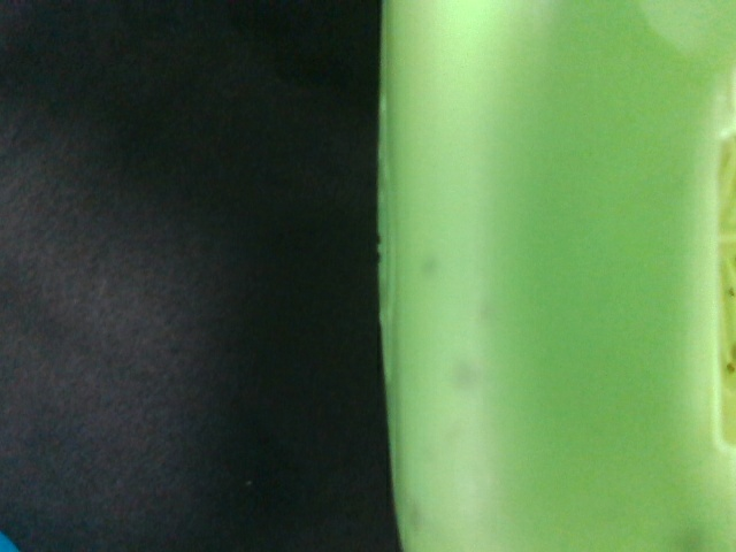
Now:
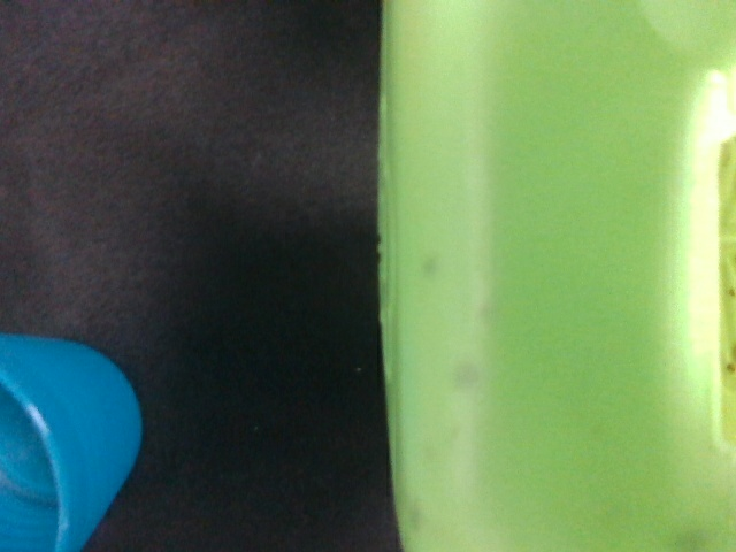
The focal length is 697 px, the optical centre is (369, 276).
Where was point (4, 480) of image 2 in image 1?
out of view
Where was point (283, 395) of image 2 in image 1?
[179, 522]
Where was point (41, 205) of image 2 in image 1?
out of view
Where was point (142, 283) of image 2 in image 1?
[11, 436]
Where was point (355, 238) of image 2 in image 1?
[223, 347]
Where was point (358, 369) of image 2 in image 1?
[251, 481]
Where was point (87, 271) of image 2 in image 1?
out of view
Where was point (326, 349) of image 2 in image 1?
[213, 466]
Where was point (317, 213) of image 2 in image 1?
[178, 329]
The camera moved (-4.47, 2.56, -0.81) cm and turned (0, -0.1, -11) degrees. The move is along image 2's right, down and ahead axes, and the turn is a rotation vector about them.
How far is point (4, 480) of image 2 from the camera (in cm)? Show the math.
In image 1: out of view, so can't triangulate
Depth ≈ 22.8 cm
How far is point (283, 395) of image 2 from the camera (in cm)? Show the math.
In image 1: (179, 522)
Lens distortion: small
Without the rotation = (179, 522) rotated by (0, 0.1, 11) degrees = (137, 481)
Parallax in x = 137 - 283 = -146 px
Pixels from centre = 137 - 369 = -232 px
Depth = (focal length * move right - pixels from centre * move ahead) / parallax = (697 * (-4.47) - (-232) * (-0.81)) / (-146) = (-3115.59 - 187.92) / (-146) = -3303.51 / (-146) = 22.6 cm
